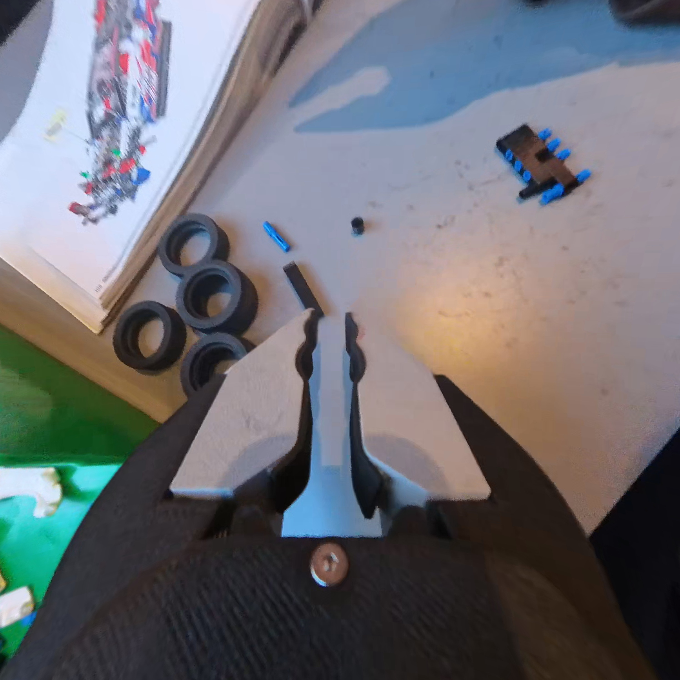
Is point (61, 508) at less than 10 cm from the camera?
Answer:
no
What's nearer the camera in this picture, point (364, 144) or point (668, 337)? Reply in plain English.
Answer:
Comparing how far point (364, 144) and point (668, 337) are from the camera, the nearer is point (668, 337).
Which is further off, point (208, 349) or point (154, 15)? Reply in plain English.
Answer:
From the camera's viewpoint, the farther of point (208, 349) and point (154, 15) is point (154, 15).
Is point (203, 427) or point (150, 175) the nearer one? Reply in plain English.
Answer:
Comparing point (203, 427) and point (150, 175), the smaller distance from the camera belongs to point (203, 427).
